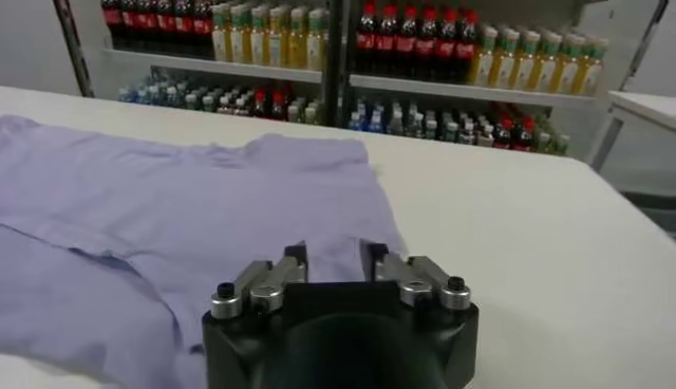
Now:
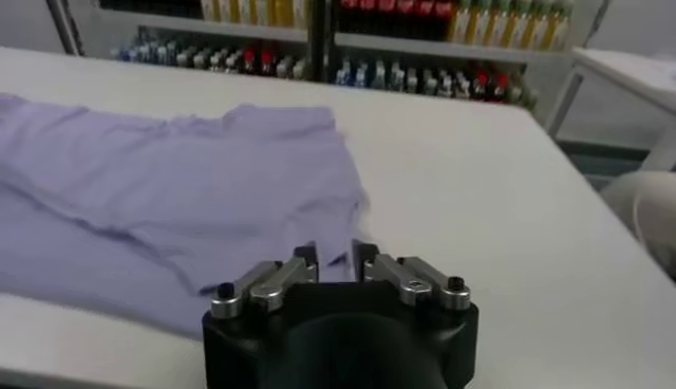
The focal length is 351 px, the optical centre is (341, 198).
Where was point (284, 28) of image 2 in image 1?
[297, 68]
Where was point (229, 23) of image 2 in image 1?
[241, 64]
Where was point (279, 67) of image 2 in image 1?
[291, 108]
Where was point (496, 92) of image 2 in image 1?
[523, 137]
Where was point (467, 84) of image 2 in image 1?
[490, 127]
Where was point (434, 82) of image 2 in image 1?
[455, 126]
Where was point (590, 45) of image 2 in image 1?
[628, 89]
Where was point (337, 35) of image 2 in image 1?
[352, 76]
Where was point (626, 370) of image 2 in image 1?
out of view
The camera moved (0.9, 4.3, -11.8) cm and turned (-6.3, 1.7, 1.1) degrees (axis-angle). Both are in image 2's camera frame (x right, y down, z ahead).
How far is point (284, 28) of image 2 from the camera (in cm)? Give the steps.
Match in image 1: (297, 68)
Lens distortion: small
With the camera's turn undone = (297, 68) rotated by (6.3, -1.7, -1.1) degrees = (281, 22)
Shift in y = 22 − 28 = -6 px, too small to triangulate
Estimated depth ≈ 137.9 cm
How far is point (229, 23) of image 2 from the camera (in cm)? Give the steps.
Match in image 1: (241, 64)
Lens distortion: small
With the camera's turn undone = (241, 64) rotated by (6.3, -1.7, -1.1) degrees = (221, 18)
Shift in x = 221 − 229 = -8 px, too small to triangulate
Estimated depth ≈ 137.5 cm
